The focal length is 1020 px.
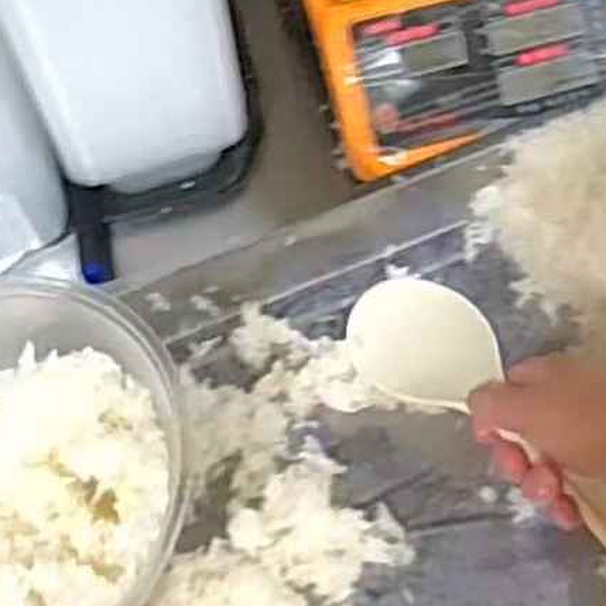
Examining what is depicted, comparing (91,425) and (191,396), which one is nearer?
(91,425)

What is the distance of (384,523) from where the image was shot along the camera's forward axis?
56.7 cm

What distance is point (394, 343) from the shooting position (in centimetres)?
59.7

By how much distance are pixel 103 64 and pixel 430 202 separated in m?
0.221

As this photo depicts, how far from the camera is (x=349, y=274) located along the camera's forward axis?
0.646m

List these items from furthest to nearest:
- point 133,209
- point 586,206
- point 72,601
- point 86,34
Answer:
point 133,209 → point 586,206 → point 86,34 → point 72,601

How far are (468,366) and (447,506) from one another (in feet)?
0.257

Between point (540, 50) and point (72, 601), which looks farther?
point (540, 50)

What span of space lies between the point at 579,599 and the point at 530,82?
1.037 ft

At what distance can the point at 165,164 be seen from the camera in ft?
2.169

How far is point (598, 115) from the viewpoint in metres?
0.619

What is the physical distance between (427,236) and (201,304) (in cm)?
14.9

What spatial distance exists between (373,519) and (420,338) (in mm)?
104

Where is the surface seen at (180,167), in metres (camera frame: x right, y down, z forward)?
(-0.080, -0.089, 0.666)

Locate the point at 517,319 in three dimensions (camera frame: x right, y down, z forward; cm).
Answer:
(13.3, 1.1, 62.6)

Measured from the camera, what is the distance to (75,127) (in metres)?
0.604

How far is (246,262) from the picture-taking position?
2.073 ft

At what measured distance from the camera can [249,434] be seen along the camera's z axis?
1.920 ft

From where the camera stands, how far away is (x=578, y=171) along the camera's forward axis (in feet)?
2.002

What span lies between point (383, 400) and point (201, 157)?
0.202 meters

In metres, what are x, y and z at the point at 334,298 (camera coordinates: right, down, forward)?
(0.020, -0.003, 0.640)

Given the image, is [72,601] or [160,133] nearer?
[72,601]

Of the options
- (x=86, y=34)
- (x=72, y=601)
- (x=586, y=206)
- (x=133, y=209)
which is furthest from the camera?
(x=133, y=209)
